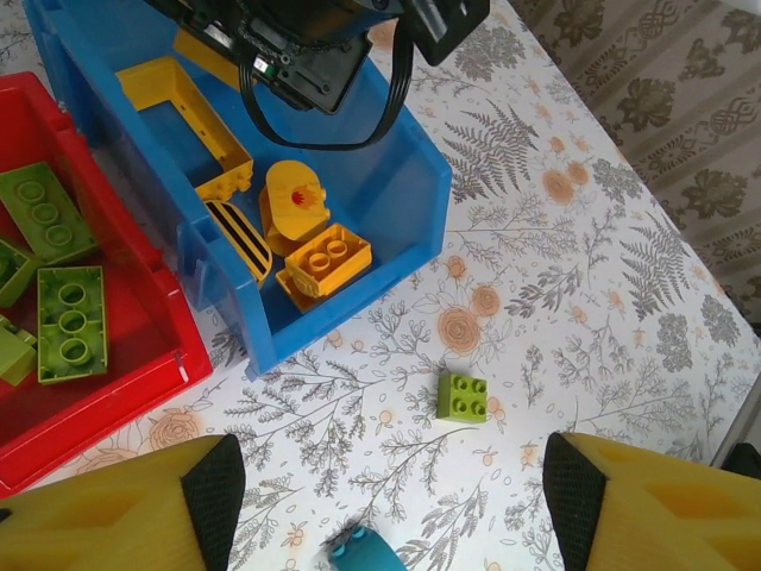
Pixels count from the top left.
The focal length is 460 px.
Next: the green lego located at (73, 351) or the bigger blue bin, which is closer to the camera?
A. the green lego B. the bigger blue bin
A
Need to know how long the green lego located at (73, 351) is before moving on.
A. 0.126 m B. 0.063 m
B
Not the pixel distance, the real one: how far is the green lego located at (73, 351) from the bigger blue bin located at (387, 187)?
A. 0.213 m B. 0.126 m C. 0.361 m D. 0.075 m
A
